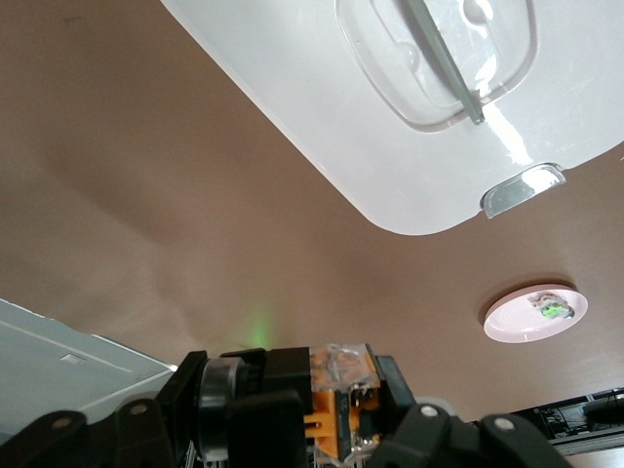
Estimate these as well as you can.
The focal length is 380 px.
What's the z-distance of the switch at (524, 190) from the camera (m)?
Approximately 0.302 m.
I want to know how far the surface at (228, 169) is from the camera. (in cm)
The camera is 47.0 cm from the surface at (228, 169).
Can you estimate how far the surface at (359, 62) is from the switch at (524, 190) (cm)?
I get 17.1 cm.
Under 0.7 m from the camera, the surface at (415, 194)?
Yes
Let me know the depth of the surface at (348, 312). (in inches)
Roughly 27.8 in.
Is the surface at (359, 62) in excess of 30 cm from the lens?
No
